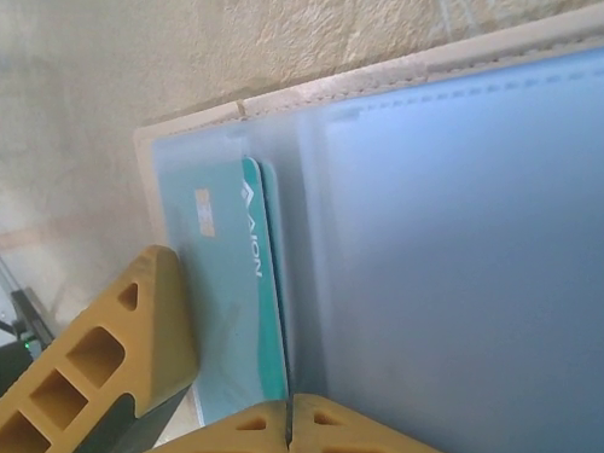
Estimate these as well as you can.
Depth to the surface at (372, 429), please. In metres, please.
The camera is 0.076 m from the surface at (372, 429).

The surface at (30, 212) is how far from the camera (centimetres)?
Roughly 31.2 cm from the viewpoint.

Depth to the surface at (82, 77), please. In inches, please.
6.7 in.

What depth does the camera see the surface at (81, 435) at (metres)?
Roughly 0.096 m from the viewpoint.

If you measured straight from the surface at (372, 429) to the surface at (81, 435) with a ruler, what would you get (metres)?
~0.062 m

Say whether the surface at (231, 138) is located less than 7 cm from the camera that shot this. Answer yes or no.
No

